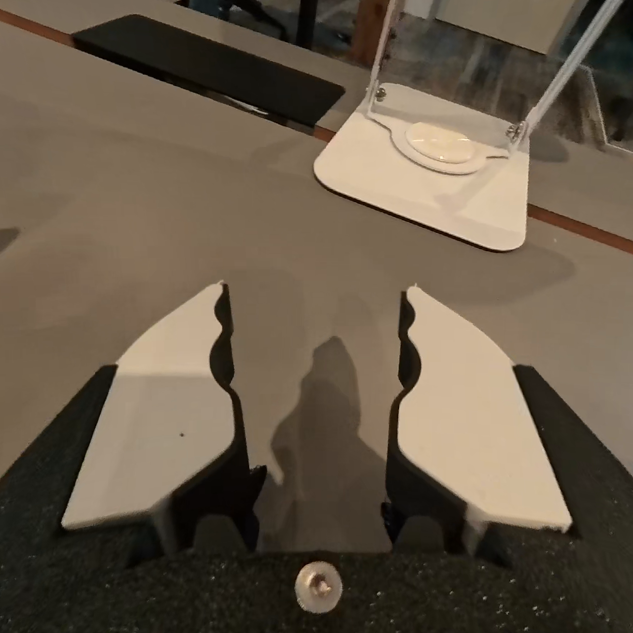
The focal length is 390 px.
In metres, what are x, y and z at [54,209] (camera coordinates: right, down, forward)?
(-0.156, -0.064, 0.234)

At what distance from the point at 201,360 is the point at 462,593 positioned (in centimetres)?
6.7

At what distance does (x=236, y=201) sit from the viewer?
0.27m

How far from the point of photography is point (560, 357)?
0.23m

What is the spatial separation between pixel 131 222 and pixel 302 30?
1.87 metres

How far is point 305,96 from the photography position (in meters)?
0.38

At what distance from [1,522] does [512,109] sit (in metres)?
2.69

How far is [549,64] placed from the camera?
279.4cm

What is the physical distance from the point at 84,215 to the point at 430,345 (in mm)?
227

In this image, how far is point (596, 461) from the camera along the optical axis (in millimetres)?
68

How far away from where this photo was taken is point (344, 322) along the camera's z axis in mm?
217

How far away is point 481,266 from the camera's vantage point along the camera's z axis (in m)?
0.27

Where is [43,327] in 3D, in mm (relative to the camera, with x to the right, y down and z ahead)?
(-129, 5, 186)

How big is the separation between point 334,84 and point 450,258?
0.838 ft

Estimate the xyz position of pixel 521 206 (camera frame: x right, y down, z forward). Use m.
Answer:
(0.166, -0.090, 0.314)

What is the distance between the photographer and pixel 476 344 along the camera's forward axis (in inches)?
3.79

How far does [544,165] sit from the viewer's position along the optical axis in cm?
37.2

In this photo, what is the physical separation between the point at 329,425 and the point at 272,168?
0.20 meters
